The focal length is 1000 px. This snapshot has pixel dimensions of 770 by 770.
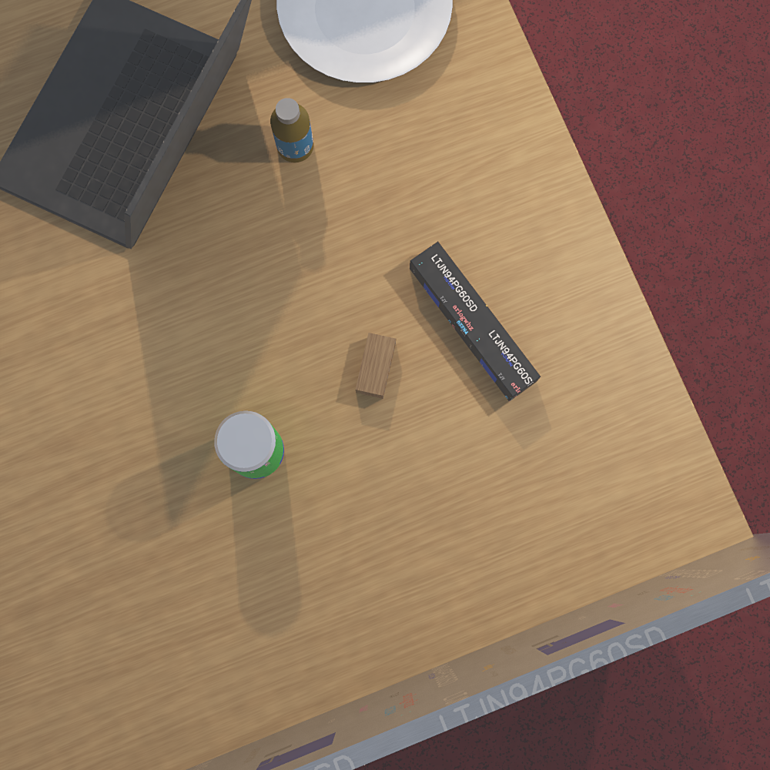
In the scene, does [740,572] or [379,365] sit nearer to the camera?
[740,572]

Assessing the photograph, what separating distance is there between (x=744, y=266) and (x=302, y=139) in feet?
3.810

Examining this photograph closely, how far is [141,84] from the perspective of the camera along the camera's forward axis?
4.562 feet

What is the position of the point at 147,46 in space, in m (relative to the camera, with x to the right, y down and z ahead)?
(-0.333, -0.474, 1.400)

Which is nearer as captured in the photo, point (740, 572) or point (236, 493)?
point (740, 572)

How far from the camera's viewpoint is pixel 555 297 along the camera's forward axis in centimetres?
134.8

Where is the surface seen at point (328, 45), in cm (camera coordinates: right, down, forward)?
(-8.0, -47.9, 140.8)

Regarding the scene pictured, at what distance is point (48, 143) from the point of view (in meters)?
1.376

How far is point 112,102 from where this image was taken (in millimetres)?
1386

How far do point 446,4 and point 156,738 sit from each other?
105.5cm

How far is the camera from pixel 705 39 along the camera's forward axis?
2185 millimetres

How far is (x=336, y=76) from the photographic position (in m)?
1.381

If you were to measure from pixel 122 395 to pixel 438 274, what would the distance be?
44.7cm

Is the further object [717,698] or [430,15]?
[717,698]

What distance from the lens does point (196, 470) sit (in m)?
1.308

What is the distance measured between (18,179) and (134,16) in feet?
0.930

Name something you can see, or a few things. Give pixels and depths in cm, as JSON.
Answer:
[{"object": "box", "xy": [473, 321], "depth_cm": 130.2}, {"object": "block", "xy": [376, 366], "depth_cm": 130.5}]

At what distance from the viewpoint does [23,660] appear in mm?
1266
